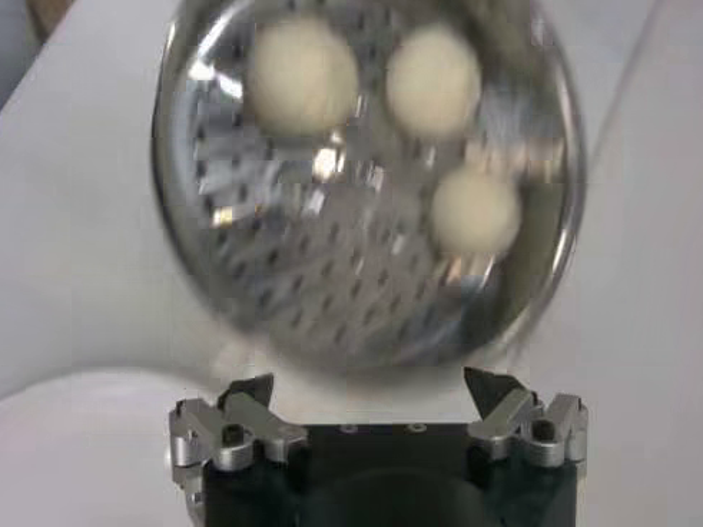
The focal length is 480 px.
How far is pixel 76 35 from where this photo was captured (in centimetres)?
41.4

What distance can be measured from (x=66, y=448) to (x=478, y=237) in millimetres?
389

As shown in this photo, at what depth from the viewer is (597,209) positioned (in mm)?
618

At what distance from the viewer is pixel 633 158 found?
613mm

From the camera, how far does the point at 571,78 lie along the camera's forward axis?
0.35 metres

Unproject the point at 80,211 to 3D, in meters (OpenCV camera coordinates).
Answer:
(-0.238, -0.046, 0.415)

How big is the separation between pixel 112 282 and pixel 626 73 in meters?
0.72

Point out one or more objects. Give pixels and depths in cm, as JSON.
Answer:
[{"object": "steamer", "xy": [320, 258], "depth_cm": 34.5}]

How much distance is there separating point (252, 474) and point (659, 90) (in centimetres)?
72.2

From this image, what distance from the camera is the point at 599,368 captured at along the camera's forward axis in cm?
51.1

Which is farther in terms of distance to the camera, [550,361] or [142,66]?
[550,361]

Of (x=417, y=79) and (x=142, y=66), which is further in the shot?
(x=142, y=66)

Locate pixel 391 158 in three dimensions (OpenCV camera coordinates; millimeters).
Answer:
(31, -81, 370)

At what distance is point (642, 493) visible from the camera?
1.430 ft

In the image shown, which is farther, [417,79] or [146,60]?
[146,60]

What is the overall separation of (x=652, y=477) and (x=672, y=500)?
0.03m

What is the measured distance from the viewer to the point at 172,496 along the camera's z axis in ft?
1.44

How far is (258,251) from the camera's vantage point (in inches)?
12.85
